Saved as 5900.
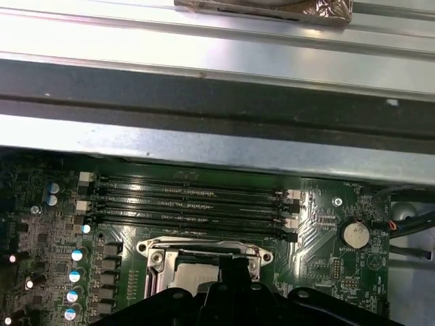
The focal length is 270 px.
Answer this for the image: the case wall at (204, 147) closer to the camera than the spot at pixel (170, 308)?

yes

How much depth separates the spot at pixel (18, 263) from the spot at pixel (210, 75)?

47 mm

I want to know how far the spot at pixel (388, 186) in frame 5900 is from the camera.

204 mm

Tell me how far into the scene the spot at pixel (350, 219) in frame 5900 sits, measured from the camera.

206 mm

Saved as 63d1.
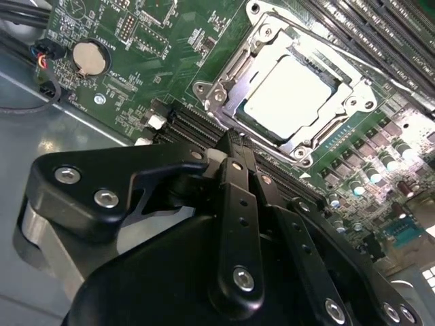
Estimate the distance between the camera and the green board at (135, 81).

175 mm

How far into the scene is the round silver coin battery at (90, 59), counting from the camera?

164 mm

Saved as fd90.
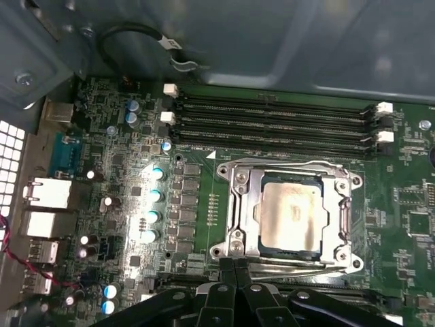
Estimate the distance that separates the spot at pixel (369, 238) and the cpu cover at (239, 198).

93 mm

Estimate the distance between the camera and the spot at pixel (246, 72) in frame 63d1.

160 mm

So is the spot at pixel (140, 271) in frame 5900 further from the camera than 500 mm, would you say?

no

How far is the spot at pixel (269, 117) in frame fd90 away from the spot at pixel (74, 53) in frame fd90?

127 mm

